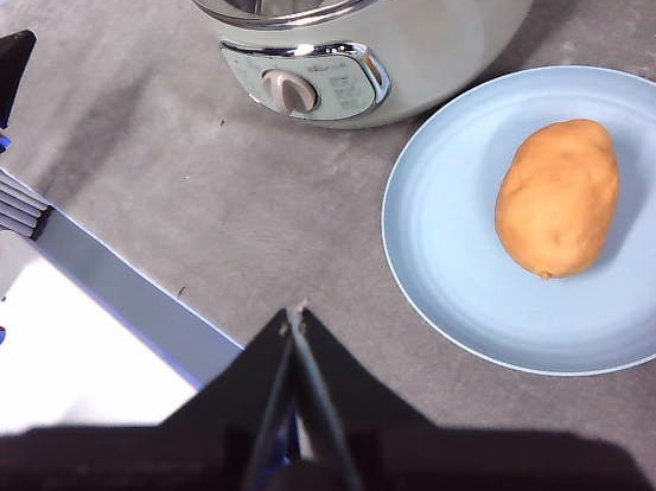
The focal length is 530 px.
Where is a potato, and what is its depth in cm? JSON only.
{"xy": [559, 197], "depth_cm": 28.9}
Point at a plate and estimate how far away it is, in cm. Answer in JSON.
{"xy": [440, 268], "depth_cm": 35.6}
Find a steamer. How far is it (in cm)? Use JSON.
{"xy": [463, 31], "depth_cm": 33.4}
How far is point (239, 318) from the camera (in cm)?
40.9
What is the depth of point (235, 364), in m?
0.099
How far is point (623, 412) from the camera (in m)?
0.290
